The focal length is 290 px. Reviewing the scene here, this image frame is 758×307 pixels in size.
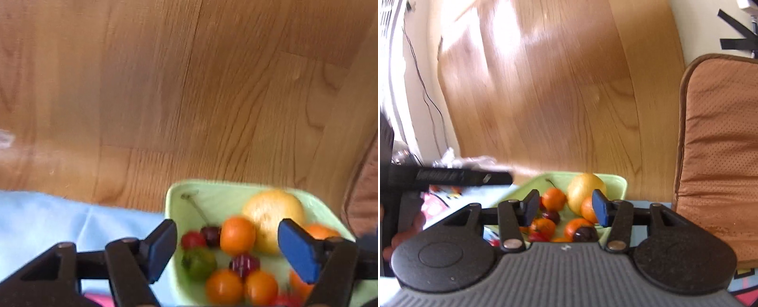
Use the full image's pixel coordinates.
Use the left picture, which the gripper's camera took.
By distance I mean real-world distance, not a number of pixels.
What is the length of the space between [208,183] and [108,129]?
129mm

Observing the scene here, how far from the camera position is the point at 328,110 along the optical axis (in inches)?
12.60

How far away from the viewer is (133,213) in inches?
12.28

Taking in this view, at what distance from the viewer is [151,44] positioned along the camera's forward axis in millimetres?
276

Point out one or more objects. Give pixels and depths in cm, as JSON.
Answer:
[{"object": "green bowl", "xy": [236, 191], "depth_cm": 30.2}]

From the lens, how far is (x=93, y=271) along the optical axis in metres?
0.09

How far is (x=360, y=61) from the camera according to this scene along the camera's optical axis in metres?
0.28

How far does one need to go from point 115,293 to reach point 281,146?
311 millimetres

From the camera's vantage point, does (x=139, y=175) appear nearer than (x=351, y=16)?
No

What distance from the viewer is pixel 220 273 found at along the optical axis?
0.22 metres

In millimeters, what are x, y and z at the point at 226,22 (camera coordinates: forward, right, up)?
(261, 32, 126)

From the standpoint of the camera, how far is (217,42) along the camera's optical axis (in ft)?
0.90

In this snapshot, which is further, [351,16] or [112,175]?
[112,175]

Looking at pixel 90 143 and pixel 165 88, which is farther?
pixel 90 143

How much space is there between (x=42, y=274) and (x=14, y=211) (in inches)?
9.35

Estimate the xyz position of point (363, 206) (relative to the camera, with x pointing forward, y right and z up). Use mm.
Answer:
(357, 245, -76)

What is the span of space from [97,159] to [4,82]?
153mm

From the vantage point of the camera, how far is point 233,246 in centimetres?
24.3
